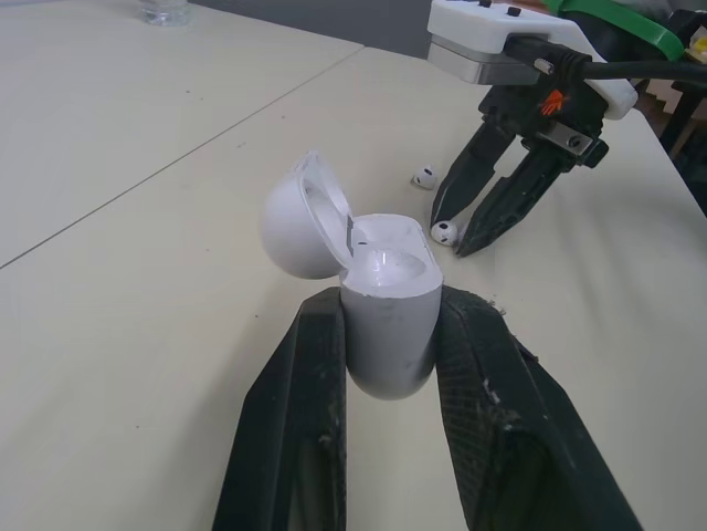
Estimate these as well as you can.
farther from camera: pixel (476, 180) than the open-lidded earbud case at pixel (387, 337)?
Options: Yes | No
Yes
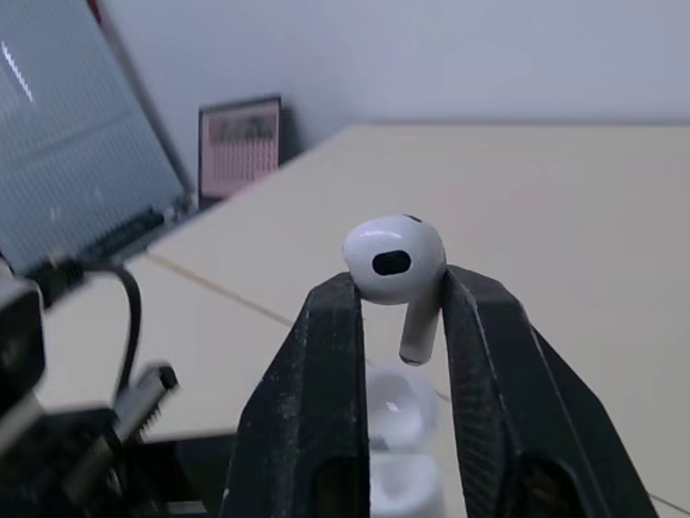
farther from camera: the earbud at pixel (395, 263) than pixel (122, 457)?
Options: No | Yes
No
